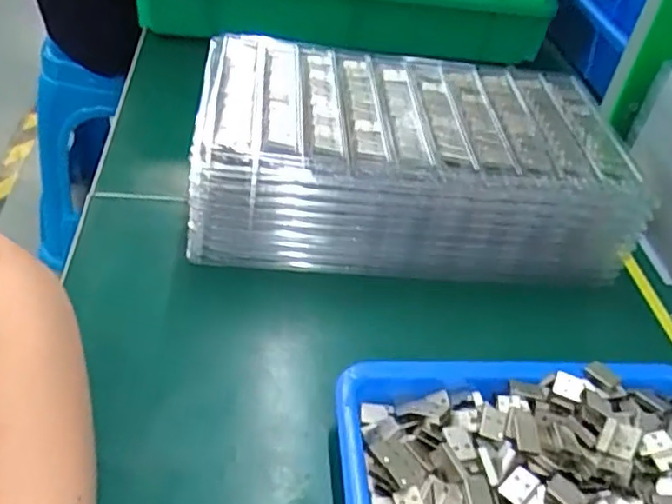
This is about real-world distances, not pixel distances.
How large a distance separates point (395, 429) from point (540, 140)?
23.3 cm

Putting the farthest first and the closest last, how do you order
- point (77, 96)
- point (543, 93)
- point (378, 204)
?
point (77, 96) → point (543, 93) → point (378, 204)

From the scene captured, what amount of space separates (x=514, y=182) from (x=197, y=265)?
210 millimetres

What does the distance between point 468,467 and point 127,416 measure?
17.2cm

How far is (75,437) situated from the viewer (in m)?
0.27

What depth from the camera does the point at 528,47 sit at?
743mm

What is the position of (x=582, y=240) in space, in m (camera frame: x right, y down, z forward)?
(0.167, -0.008, 0.433)

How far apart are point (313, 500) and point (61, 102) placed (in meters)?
1.17

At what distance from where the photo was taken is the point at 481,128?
0.45m

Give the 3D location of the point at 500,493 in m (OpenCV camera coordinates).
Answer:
(0.076, 0.112, 0.298)

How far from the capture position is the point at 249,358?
1.223 feet

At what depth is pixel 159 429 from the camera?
1.096ft

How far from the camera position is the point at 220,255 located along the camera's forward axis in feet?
1.39

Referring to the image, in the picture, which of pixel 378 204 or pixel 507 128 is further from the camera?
pixel 507 128

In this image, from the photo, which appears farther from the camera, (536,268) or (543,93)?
(543,93)

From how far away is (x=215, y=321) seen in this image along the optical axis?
395 mm

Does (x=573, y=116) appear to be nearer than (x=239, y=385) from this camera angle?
No

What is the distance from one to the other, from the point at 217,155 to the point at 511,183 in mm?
185

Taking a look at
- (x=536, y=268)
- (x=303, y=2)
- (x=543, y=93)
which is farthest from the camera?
(x=303, y=2)

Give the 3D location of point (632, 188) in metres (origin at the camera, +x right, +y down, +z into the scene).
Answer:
(0.196, -0.042, 0.420)

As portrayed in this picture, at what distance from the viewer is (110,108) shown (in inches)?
48.90

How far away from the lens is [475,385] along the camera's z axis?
1.156ft

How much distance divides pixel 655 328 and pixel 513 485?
20.7 cm
